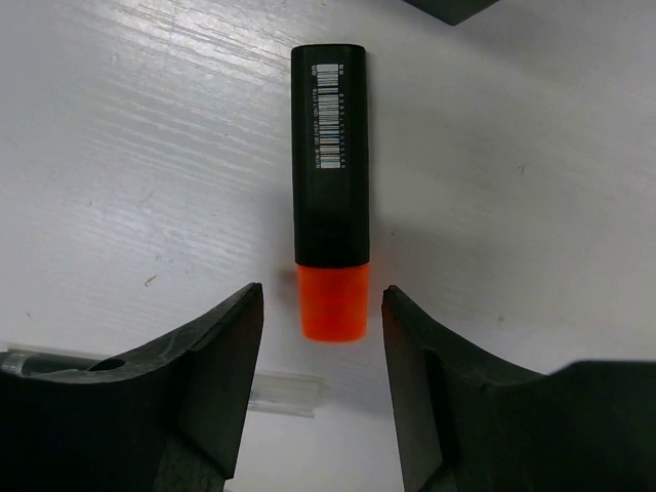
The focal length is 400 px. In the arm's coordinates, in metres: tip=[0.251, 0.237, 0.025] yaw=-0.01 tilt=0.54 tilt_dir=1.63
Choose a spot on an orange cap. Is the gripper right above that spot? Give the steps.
Orange cap: pixel (334, 305)
Spot straight below the gripper: (321, 294)
Error right in the picture ~ 0.005 m
Error up in the picture ~ -0.002 m
Picture right, in the arm's axes = (cos(yaw), sin(yaw)) = (cos(-0.01), sin(-0.01)) = (1.000, -0.010)
Picture up, in the arm's axes = (-sin(yaw), cos(yaw)) = (0.010, 1.000)
Move = error right * picture right + error up * picture up = 0.005 * (1.000, -0.010) + (-0.002) * (0.010, 1.000) = (0.005, -0.002) m
Goal = tip + move = (0.251, 0.237) + (0.005, -0.002) = (0.256, 0.235) m
Distance to move = sqrt(0.005**2 + (-0.002)**2) = 0.005 m
Lined up (within 0.02 m)? 0.005 < 0.02, so yes
